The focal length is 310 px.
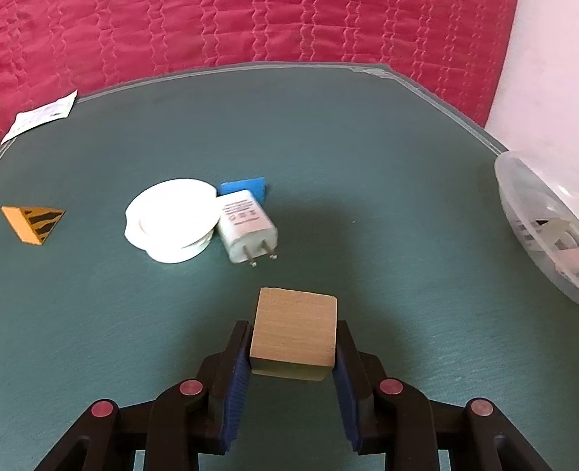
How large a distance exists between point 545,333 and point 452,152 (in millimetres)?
235

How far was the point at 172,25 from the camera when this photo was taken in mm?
440

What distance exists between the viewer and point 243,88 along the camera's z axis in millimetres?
408

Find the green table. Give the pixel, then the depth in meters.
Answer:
(391, 198), 0.241 meters

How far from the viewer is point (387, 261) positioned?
0.636ft

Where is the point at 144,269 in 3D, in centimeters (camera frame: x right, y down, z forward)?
(-9.3, 2.1, 17.9)

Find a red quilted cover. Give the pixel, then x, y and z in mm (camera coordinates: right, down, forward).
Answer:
[192, 1], at (-179, -435, 421)

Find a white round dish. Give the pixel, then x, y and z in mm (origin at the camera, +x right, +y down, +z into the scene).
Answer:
(171, 226), at (-72, -6, 177)

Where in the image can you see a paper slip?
[40, 122]

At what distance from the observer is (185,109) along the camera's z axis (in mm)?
354

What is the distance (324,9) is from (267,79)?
253mm

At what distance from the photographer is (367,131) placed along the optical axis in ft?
1.070

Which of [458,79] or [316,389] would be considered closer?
[316,389]

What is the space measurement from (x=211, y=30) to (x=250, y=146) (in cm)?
37.5

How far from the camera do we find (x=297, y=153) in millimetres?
282

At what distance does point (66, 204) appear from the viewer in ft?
0.726

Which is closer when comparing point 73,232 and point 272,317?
point 272,317

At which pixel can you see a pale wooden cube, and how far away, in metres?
(296, 323), 0.106 metres

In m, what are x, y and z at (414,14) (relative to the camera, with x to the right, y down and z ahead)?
(0.292, -0.531, 0.541)

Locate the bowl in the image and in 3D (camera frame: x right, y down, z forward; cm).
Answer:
[539, 198], at (29.5, -4.8, 27.1)

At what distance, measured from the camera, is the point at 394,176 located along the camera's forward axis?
0.873ft

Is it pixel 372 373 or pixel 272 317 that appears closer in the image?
pixel 372 373
